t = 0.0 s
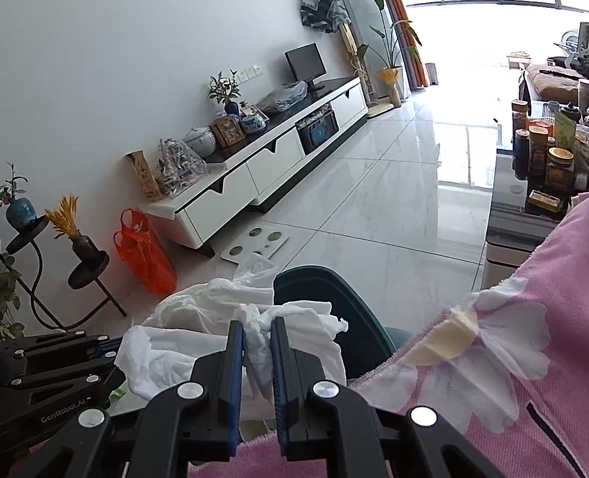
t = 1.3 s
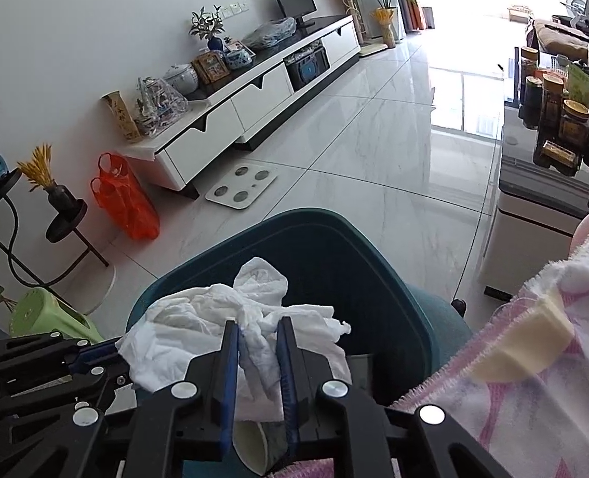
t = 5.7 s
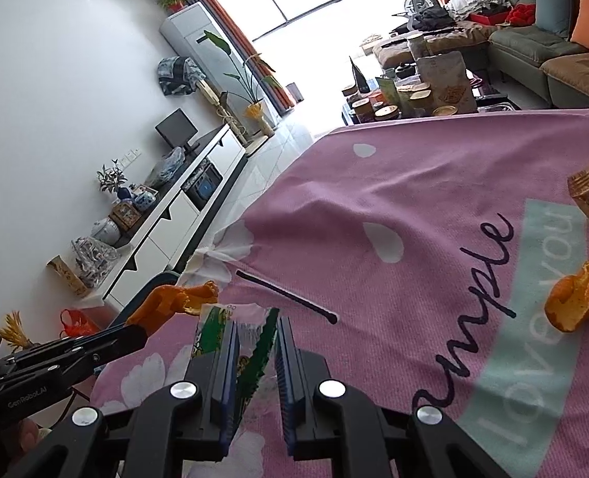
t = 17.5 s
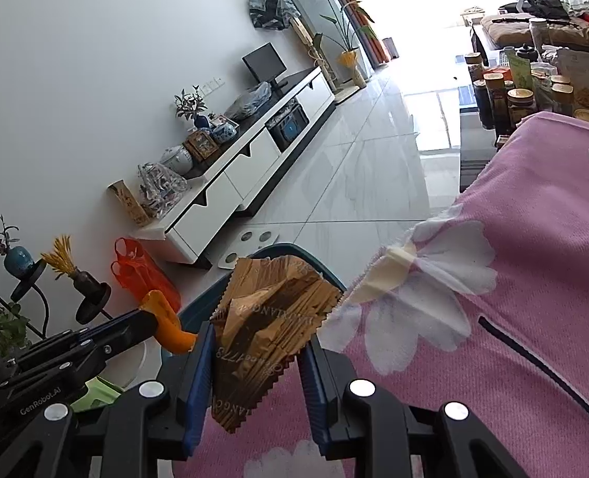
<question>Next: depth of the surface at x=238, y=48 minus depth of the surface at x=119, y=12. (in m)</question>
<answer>I'd say 0.78 metres.</answer>
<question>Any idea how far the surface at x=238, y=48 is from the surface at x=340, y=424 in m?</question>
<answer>That's roughly 2.71 metres.</answer>
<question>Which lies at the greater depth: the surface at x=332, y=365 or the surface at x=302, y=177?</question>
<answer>That's the surface at x=302, y=177.</answer>
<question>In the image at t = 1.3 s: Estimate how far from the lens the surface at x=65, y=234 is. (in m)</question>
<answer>The surface at x=65, y=234 sits about 1.10 metres away.</answer>
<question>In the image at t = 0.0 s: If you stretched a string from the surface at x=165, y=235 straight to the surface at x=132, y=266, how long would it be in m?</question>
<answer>Around 0.28 metres, point to point.</answer>
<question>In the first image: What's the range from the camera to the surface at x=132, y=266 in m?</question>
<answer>Somewhere near 1.37 metres.</answer>
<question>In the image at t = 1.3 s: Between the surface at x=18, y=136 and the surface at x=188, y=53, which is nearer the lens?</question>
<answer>It looks like the surface at x=18, y=136 is nearer.</answer>
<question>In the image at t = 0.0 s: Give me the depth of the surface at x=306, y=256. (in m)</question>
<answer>It's 1.43 metres away.</answer>
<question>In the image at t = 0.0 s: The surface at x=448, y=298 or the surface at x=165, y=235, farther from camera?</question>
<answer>The surface at x=165, y=235 sits farther back.</answer>
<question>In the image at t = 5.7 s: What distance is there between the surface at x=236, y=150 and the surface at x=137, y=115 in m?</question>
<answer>~0.95 metres</answer>
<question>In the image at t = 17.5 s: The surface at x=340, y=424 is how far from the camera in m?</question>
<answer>Around 0.07 metres.</answer>
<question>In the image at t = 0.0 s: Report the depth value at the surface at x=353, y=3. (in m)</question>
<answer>Its depth is about 2.36 metres.</answer>
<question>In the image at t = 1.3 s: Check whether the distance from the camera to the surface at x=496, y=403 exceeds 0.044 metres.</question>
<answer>Yes.</answer>
